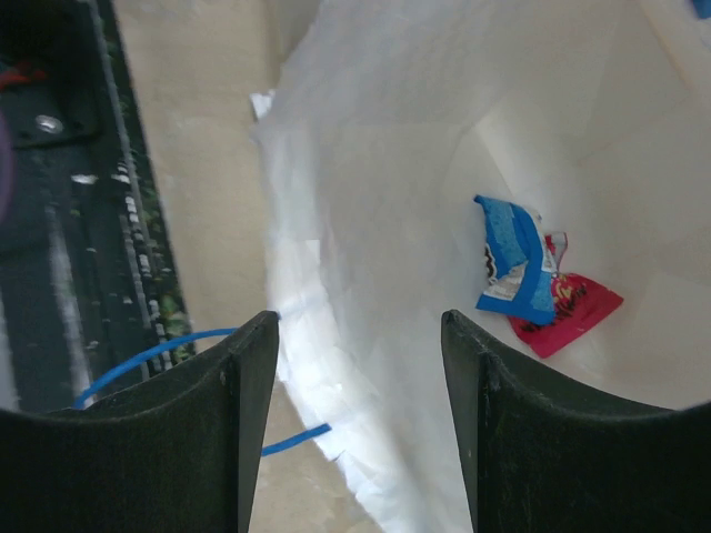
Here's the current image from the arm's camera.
**How much distance separates the camera from the red packet at (x=578, y=311)?
a) 23.2 centimeters b) 59.6 centimeters c) 95.6 centimeters d) 37.2 centimeters**
d

**How far is the blue packet at (x=509, y=258) from my fingertips?
a) 11.5 centimeters b) 25.0 centimeters**
b

**Which way to the red packet at (x=578, y=311) from the tool tip, left or right?
a) right b) left**
a

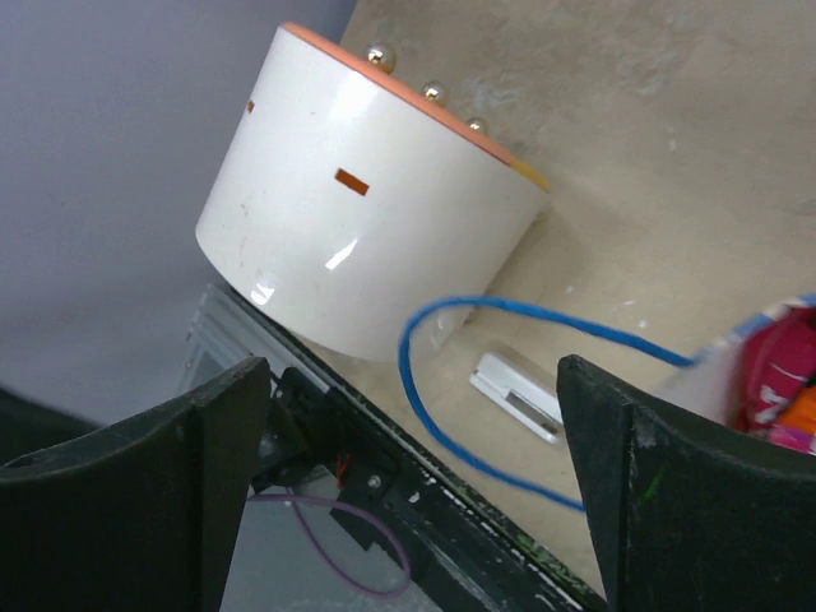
**How much distance separates the camera from the pink packet at (x=773, y=384)?
a) 59.7 centimeters b) 263.7 centimeters c) 28.4 centimeters d) 125.5 centimeters**
c

**Which way to the pink packet at (x=773, y=384) from the tool tip, left or right?
a) right b) left**
a

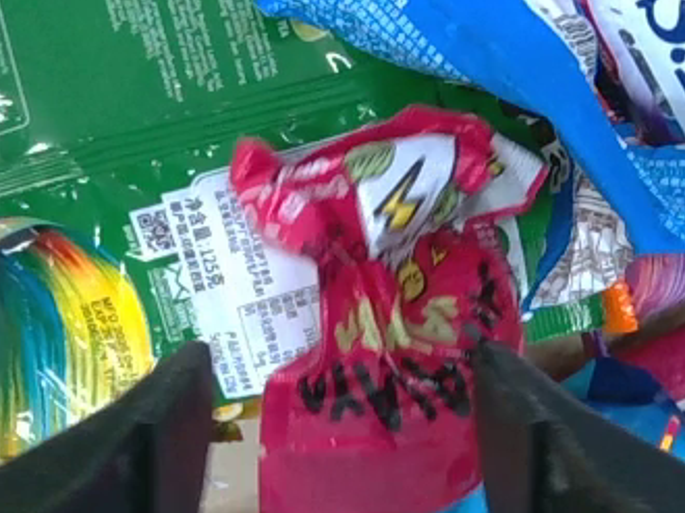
**How much distance separates the camera from the green packet at (x=90, y=32)?
a) 39.3 centimeters b) 18.2 centimeters**
b

**Which way to the green packet at (x=90, y=32) from the tool tip, left or right?
a) right b) left**
b

